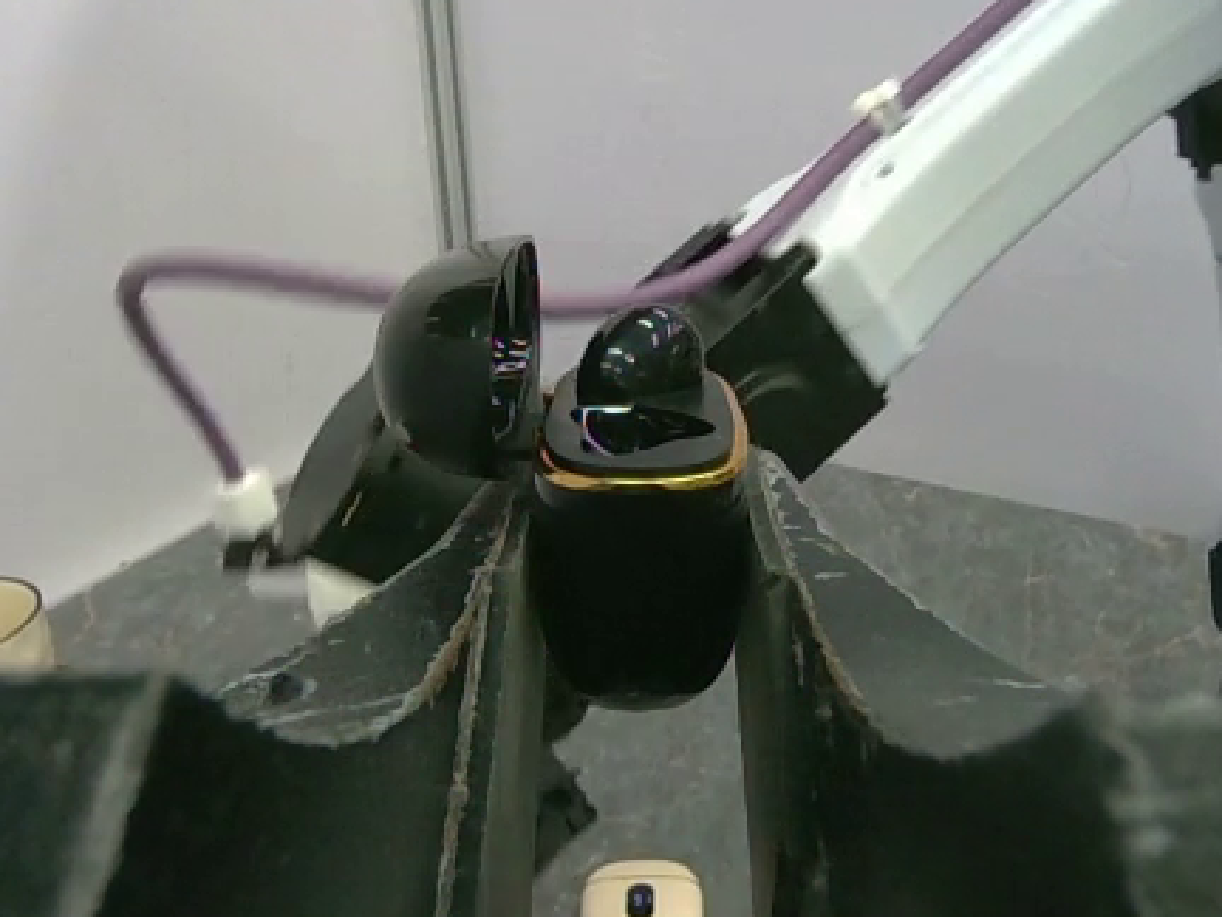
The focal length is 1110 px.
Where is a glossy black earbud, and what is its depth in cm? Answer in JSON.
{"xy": [459, 394], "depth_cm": 11.0}
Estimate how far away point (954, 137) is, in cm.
32.5
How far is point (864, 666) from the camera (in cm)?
8.2
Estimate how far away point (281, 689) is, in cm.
7.6
